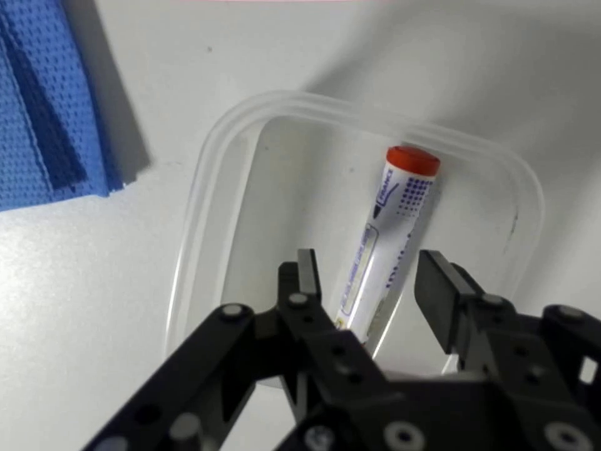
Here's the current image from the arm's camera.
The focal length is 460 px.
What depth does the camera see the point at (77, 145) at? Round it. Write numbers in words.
eight inches

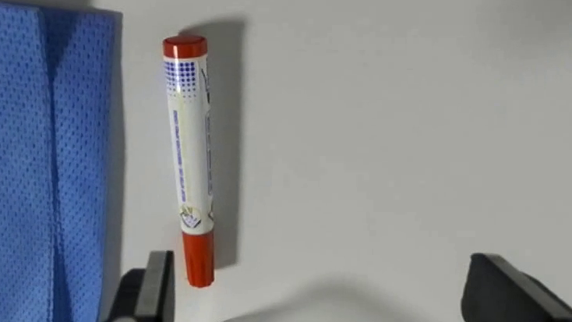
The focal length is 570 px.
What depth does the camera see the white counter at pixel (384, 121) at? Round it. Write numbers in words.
twelve inches

